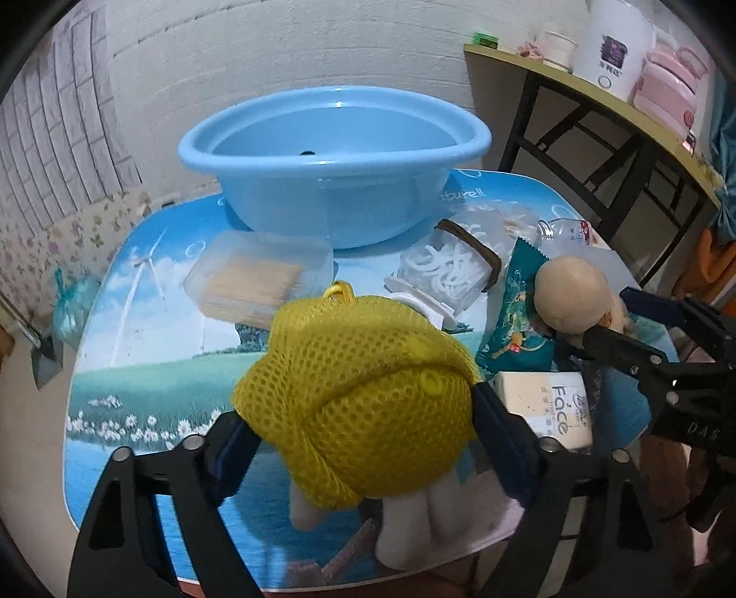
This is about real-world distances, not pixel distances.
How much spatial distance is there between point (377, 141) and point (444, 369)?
0.950 ft

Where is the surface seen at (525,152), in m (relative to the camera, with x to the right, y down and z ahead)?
(0.479, -0.476, 0.674)

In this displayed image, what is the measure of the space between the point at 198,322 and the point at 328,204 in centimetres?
12.1

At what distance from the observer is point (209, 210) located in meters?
0.26

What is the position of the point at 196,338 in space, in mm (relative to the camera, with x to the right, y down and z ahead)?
(-117, 21, 165)

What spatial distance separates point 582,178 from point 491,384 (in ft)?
2.13

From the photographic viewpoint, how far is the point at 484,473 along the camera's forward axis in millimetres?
123

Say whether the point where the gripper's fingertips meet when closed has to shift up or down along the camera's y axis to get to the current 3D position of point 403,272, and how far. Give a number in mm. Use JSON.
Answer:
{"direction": "up", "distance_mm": 58}

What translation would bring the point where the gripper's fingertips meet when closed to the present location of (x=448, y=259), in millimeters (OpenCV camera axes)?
(53, -67, 51)

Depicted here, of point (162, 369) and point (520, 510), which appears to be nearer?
point (520, 510)

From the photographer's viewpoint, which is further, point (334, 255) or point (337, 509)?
point (334, 255)

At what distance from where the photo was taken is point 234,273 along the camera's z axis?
0.17 m

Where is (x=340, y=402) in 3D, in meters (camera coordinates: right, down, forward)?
(-0.009, 0.029, 0.083)

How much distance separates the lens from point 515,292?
0.15 m

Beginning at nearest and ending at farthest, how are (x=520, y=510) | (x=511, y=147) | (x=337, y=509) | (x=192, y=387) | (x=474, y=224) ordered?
(x=337, y=509)
(x=520, y=510)
(x=192, y=387)
(x=474, y=224)
(x=511, y=147)

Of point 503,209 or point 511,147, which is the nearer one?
point 503,209

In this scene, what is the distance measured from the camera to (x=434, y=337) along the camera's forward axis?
0.10 m

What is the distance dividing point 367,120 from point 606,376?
0.35 metres

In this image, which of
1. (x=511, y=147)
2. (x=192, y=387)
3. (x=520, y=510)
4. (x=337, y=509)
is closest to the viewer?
(x=337, y=509)

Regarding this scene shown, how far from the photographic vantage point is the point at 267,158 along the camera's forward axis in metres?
0.12

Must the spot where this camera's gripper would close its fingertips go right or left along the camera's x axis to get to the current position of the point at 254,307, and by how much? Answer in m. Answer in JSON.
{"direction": "left", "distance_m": 0.066}

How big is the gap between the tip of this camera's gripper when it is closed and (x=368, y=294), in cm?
7.6

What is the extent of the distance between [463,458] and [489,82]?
0.88 meters

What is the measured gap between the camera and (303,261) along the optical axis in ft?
0.65

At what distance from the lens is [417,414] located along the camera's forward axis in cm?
8.6

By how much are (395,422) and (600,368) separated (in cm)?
18.7

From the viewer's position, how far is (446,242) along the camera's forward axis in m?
0.19
